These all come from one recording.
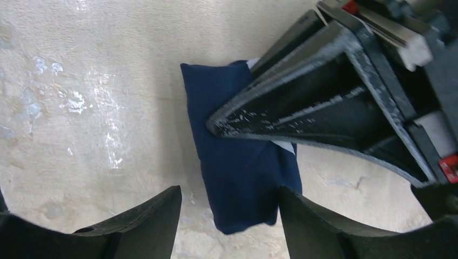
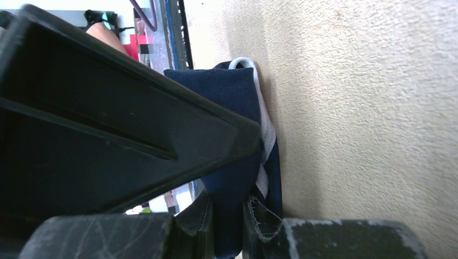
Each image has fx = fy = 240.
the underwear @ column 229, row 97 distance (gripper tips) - 7 cm
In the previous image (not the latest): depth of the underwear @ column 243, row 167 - 14 cm
